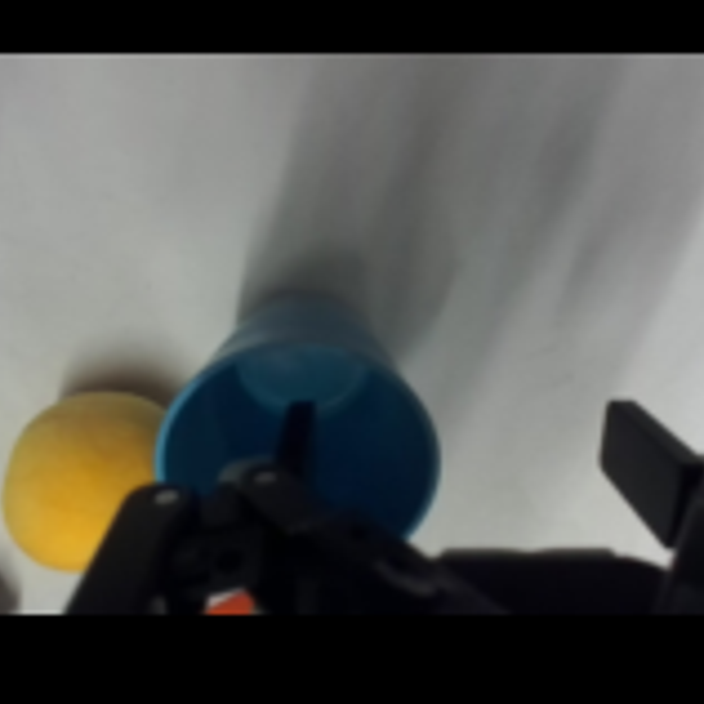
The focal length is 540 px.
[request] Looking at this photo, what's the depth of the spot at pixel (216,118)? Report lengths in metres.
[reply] 0.192 meters
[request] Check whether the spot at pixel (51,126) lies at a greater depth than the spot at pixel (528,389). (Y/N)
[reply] N
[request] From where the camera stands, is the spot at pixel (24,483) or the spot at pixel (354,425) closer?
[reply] the spot at pixel (24,483)
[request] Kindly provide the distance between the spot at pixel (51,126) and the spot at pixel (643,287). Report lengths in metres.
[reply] 0.236 meters
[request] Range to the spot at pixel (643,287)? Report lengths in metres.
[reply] 0.222 meters
